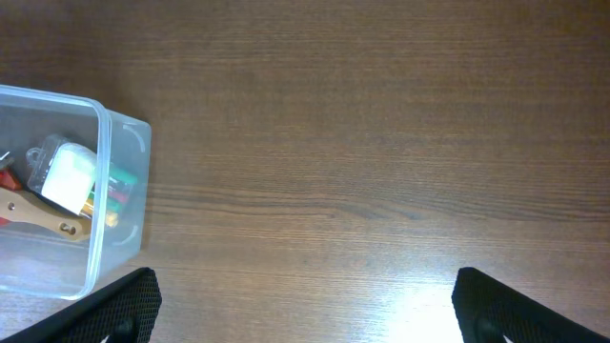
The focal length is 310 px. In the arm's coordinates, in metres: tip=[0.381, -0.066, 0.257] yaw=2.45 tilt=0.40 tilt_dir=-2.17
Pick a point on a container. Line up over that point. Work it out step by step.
Container: at (53, 267)
Spot straight below the gripper: (312, 193)
Gap right in the image ≈ -0.324 m
Gap up in the image ≈ -0.096 m
Image right, in the arm's axes = (cos(yaw), sin(yaw)) = (cos(2.45), sin(2.45)) = (-0.770, 0.638)
Image up, in the arm's axes = (-sin(yaw), cos(yaw)) = (-0.638, -0.770)
Move = gap right * image right + gap up * image up = -0.324 * (-0.770, 0.638) + (-0.096) * (-0.638, -0.770) = (0.311, -0.133) m
Goal = tip + move = (0.381, -0.066) + (0.311, -0.133) = (0.692, -0.199) m
Distance to move = sqrt(0.311^2 + (-0.133)^2) = 0.338 m
Lined up before the move (within 0.02 m)? 0.338 >= 0.02, so no
